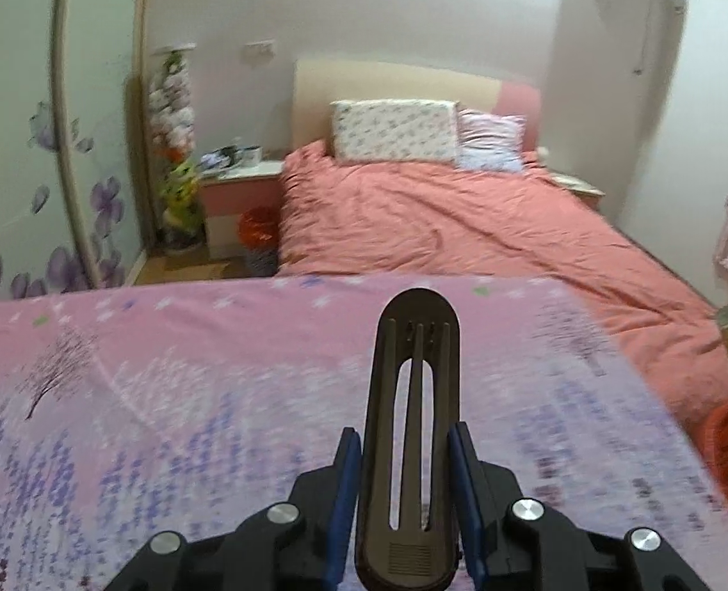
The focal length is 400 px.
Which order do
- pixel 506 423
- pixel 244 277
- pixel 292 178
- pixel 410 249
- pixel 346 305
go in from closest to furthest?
pixel 506 423 → pixel 346 305 → pixel 410 249 → pixel 292 178 → pixel 244 277

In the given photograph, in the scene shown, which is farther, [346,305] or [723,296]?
[723,296]

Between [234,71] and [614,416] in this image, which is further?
[234,71]

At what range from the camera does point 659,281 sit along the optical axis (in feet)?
3.73

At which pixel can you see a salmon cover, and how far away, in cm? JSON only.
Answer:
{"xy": [472, 227], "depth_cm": 133.7}

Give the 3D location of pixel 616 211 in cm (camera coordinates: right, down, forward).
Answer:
(201.9, -75.5, 269.4)

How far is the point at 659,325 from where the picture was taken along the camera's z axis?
34.85 inches

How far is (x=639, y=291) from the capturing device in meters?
1.04

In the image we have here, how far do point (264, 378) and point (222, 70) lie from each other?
2080mm

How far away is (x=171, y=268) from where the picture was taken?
1946 millimetres

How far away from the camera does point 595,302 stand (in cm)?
97.2

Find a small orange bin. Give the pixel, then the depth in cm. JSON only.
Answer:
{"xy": [257, 227], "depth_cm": 177.4}

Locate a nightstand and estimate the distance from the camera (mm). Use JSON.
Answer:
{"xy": [242, 182], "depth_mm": 1829}

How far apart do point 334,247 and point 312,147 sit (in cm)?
97.2

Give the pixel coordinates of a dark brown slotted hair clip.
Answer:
(408, 439)

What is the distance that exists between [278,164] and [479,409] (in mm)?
1907

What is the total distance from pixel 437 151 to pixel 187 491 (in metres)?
2.01

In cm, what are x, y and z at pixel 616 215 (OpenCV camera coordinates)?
(203.1, -72.7, 271.2)

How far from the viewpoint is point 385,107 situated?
1886 mm

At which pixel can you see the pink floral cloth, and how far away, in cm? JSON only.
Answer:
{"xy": [152, 439], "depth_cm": 25.8}

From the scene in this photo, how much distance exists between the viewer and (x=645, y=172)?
94.23 inches

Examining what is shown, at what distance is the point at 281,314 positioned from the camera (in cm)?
40.0
